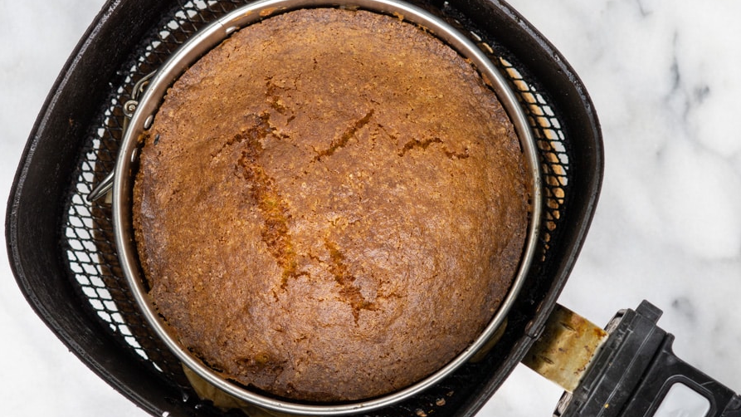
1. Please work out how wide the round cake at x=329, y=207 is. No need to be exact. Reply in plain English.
I'd estimate 0.17 metres.
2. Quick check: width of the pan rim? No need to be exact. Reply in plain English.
My estimate is 0.18 metres.
